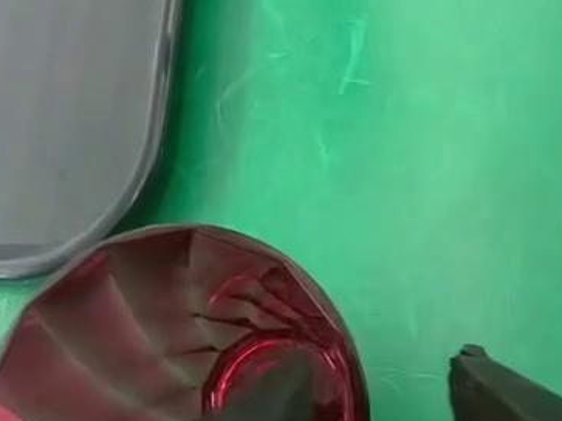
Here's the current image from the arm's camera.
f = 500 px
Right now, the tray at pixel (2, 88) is 24 centimetres from the gripper tips.
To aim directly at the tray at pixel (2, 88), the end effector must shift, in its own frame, up.
